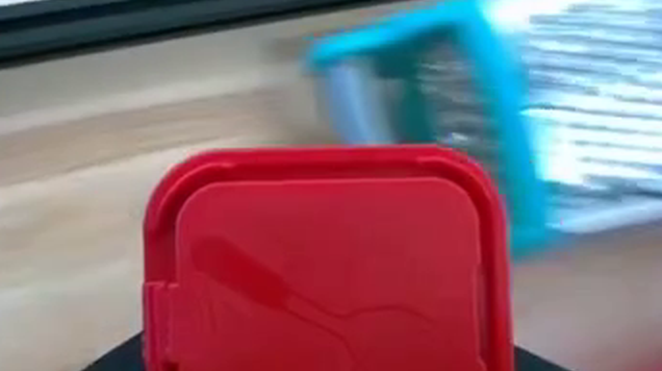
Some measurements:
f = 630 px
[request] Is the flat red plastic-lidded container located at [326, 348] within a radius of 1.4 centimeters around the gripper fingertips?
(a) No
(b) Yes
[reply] a
